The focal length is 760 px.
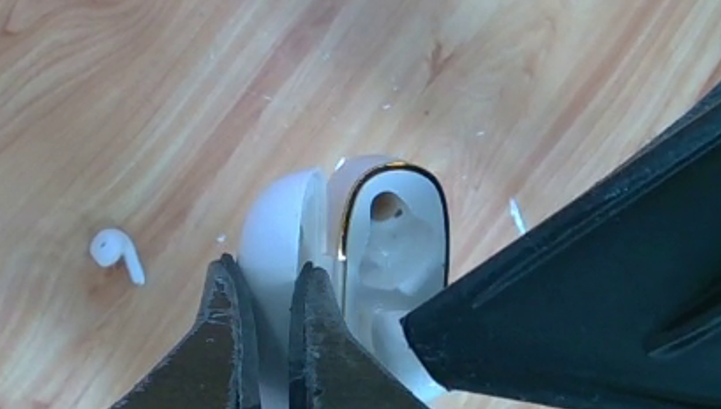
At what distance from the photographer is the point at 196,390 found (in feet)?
0.280

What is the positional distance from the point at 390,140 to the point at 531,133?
81 mm

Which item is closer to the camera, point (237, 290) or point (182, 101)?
point (237, 290)

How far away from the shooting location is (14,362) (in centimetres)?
34.4

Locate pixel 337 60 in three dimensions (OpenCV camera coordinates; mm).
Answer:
(-13, -73, 385)

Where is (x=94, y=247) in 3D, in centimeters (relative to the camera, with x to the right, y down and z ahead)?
(-12.5, 2.0, 34.6)

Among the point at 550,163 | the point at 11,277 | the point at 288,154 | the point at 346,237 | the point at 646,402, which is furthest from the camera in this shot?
the point at 550,163

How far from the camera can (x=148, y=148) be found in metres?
0.357

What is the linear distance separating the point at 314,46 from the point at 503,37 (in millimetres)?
104

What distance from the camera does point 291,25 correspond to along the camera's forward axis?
37.6 cm

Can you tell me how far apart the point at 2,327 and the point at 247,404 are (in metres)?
0.300

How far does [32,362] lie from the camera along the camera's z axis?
346 millimetres

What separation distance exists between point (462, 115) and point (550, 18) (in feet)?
0.241

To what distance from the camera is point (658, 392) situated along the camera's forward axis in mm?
116

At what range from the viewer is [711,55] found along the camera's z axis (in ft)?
1.496

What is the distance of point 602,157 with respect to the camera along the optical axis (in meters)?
0.437

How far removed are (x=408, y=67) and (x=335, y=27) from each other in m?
0.043

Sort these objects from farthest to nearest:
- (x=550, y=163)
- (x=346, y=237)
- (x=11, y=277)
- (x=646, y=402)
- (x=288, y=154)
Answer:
(x=550, y=163), (x=288, y=154), (x=11, y=277), (x=346, y=237), (x=646, y=402)

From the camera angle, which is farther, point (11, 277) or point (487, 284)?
point (11, 277)

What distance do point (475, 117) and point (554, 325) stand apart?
30.1 centimetres

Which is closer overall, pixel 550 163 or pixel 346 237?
pixel 346 237

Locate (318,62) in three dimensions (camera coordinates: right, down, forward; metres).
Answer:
(-0.022, -0.071, 0.381)

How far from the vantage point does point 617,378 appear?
11.7 cm
